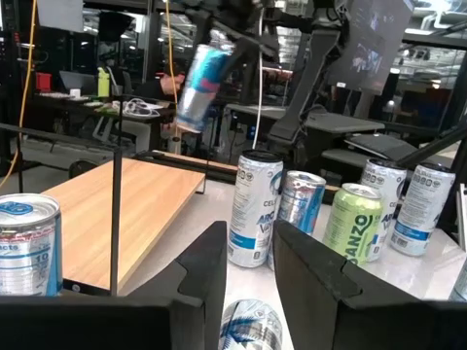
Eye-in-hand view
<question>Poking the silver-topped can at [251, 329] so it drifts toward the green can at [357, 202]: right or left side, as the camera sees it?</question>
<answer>left</answer>
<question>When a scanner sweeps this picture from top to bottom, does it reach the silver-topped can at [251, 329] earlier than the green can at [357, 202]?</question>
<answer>no</answer>
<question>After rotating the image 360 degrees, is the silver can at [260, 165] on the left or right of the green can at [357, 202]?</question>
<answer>left</answer>
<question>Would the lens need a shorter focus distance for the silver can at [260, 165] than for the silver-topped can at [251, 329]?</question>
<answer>no</answer>
